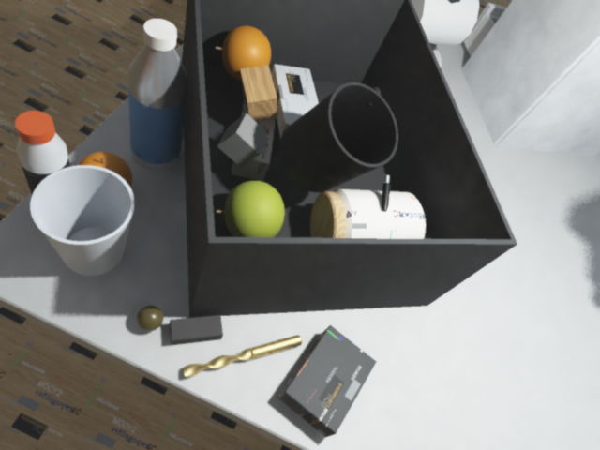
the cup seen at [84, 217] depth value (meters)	0.48
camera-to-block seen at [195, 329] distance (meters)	0.46
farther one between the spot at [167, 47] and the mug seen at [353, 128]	mug seen at [353, 128]
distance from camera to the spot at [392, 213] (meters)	0.52
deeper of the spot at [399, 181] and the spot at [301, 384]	spot at [399, 181]
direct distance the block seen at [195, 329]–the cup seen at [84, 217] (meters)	0.17
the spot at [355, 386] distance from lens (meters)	0.46
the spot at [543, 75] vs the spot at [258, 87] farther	spot at [543, 75]
